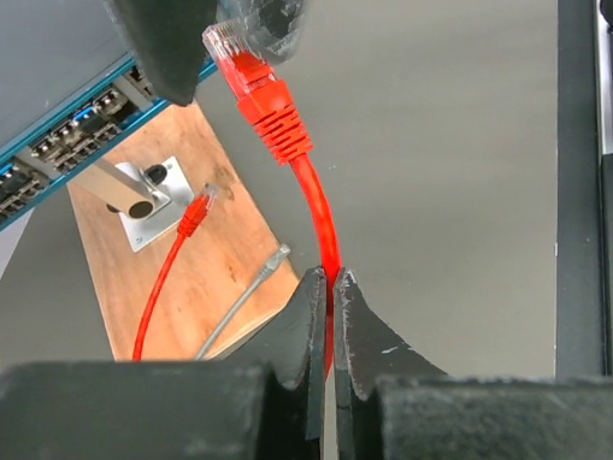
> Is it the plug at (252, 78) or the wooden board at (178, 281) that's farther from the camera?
The more distant is the wooden board.
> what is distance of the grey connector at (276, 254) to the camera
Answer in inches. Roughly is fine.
It's 20 inches away.
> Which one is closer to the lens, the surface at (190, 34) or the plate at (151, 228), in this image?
The surface at (190, 34) is nearer the lens.
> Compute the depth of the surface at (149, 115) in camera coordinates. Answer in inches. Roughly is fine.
Somewhere near 11 inches.
